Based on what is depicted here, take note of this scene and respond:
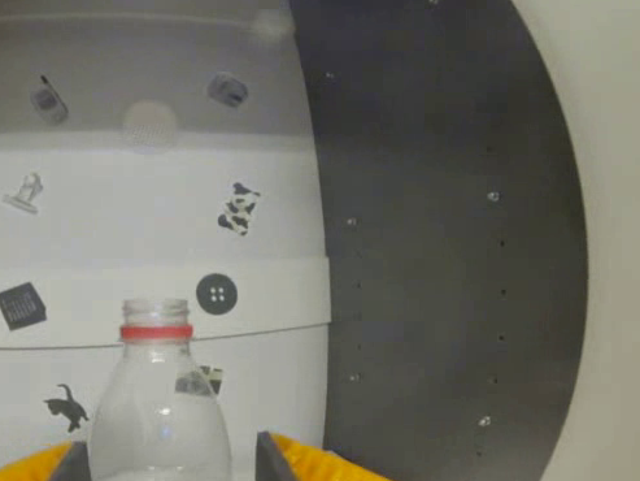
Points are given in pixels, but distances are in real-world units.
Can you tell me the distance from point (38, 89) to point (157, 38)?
0.469 feet

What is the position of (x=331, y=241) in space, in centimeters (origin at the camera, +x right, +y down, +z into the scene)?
(1.2, 0.1, 42.3)

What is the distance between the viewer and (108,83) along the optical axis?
33.9 centimetres

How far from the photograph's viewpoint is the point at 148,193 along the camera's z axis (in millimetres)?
350

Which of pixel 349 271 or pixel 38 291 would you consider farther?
pixel 349 271

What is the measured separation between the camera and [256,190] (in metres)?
0.40

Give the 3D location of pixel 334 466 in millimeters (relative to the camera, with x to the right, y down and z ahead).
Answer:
(12, 86, 124)

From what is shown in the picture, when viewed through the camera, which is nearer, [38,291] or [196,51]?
[38,291]

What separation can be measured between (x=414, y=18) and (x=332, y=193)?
207mm

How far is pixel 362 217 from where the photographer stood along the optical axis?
377 mm

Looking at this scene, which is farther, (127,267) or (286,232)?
(286,232)

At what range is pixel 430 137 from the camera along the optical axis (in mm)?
296

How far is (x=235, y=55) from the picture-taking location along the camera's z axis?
411 mm

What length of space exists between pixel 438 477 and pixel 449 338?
127 millimetres

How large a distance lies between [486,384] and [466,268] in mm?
88

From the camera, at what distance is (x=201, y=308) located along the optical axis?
36.6cm

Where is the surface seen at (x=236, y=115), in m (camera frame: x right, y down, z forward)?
(-0.079, -0.146, 0.403)

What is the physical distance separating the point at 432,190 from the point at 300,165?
0.17 m

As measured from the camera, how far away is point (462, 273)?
10.93 inches

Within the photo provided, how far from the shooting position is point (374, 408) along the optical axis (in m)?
0.35

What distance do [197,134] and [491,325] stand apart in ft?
1.04
